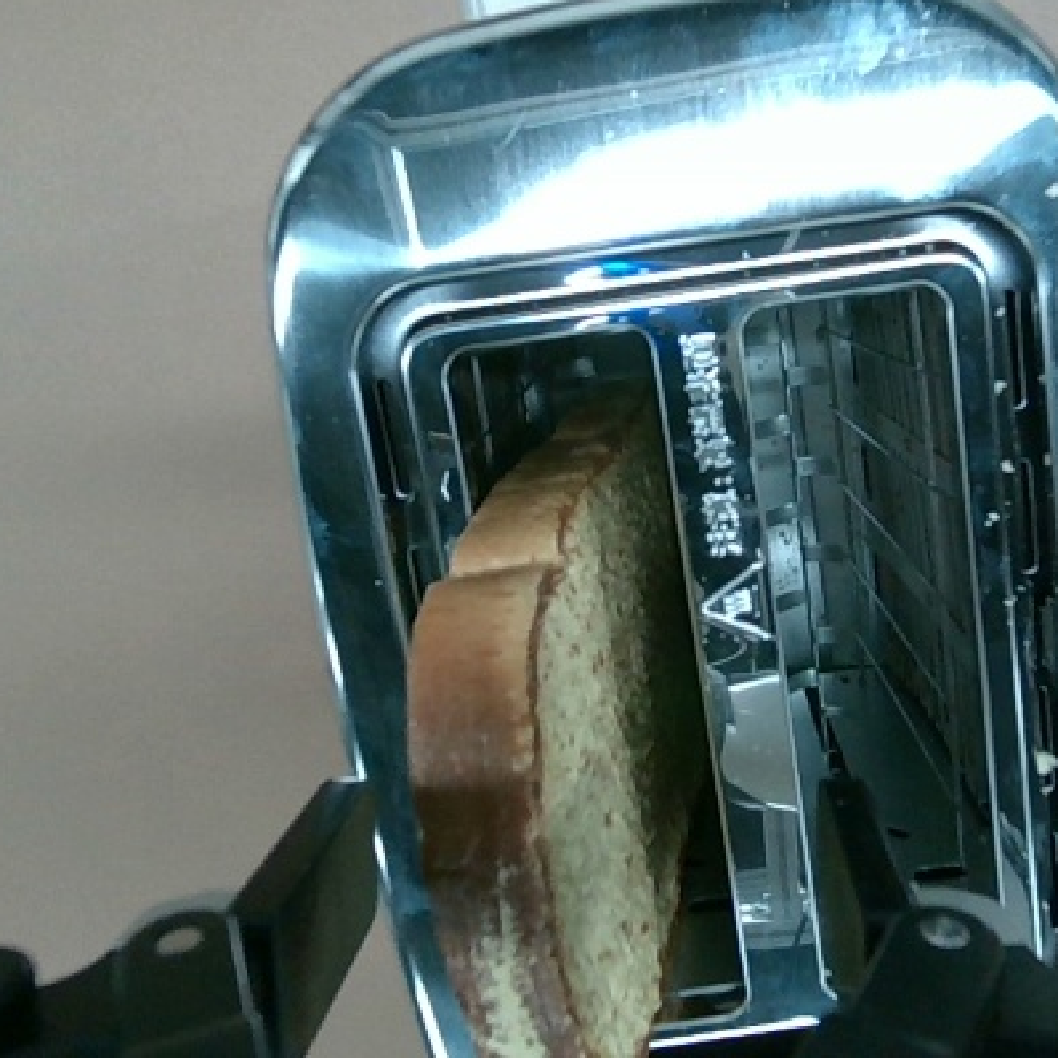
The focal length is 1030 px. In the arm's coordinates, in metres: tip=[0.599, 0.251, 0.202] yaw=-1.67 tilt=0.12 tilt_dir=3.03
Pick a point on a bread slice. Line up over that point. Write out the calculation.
Bread slice: pixel (559, 764)
Where the gripper would land: (595, 818)
Gap right in the image ≈ -0.004 m
Gap up in the image ≈ 0.013 m
Image right, in the arm's axes = (cos(yaw), sin(yaw)) = (cos(-1.67), sin(-1.67)) = (-0.099, -0.995)
Image up, in the arm's axes = (-sin(yaw), cos(yaw)) = (0.995, -0.099)
Move = gap right × image right + gap up × image up = -0.004 × (-0.099, -0.995) + 0.013 × (0.995, -0.099) = (0.013, 0.003) m
Target = tip + move = (0.599, 0.251) + (0.013, 0.003) = (0.612, 0.254) m
Distance to move = √(0.013² + 0.003²) = 0.013 m
Lined up already (within 0.02 m)? 0.013 < 0.02, so yes
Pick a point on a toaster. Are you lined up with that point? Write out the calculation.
Toaster: pixel (790, 200)
Where the gripper would land: (595, 818)
Gap right in the image ≈ 0.035 m
Gap up in the image ≈ 0.097 m
Image right, in the arm's axes = (cos(yaw), sin(yaw)) = (cos(-1.67), sin(-1.67)) = (-0.099, -0.995)
Image up, in the arm's axes = (-sin(yaw), cos(yaw)) = (0.995, -0.099)
Move = gap right × image right + gap up × image up = 0.035 × (-0.099, -0.995) + 0.097 × (0.995, -0.099) = (0.093, -0.044) m
Target = tip + move = (0.599, 0.251) + (0.093, -0.044) = (0.692, 0.207) m
Distance to move = √(0.093² + (-0.044)²) = 0.103 m
Lined up (within 0.02 m)? 0.103 ≥ 0.02, so no
